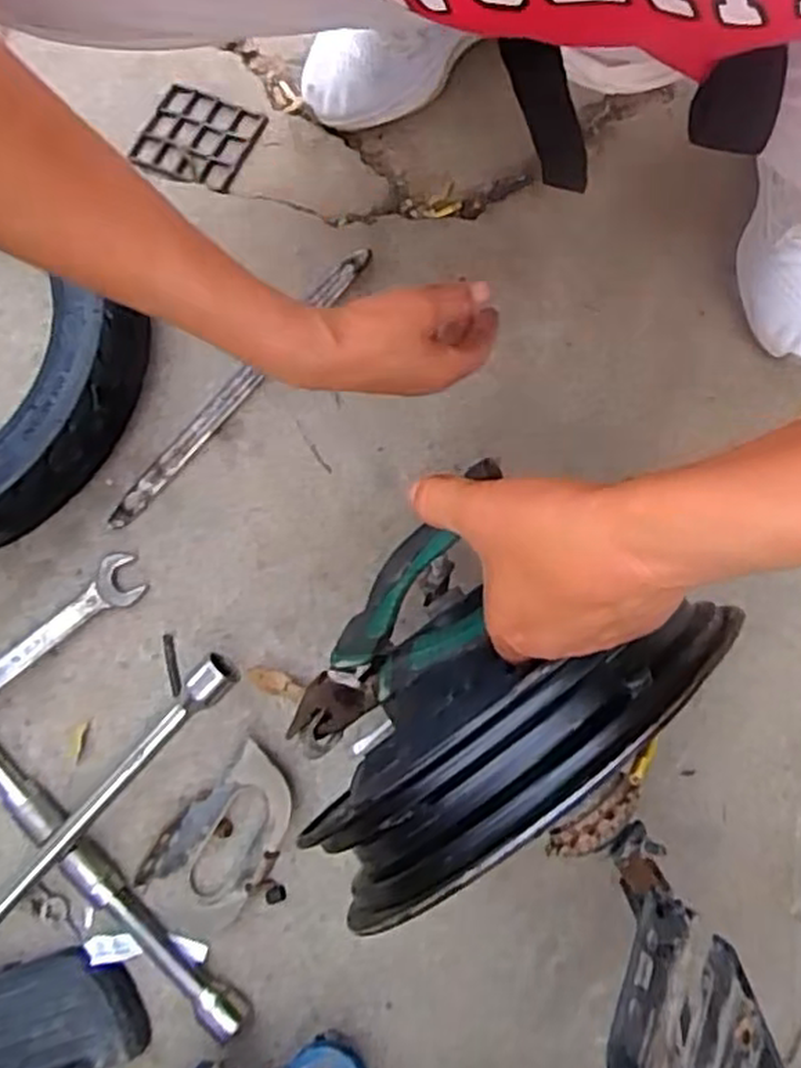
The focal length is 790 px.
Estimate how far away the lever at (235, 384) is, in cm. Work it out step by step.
Edges: (368, 250), (110, 527)
Physical span ≈ 29.9 cm
Span in the image = √((368 − 110)² + (527 − 250)²) = 379 px
Depth = focal length × physical span / span in the image = 790 × 29.9 / 379 = 62.3 cm
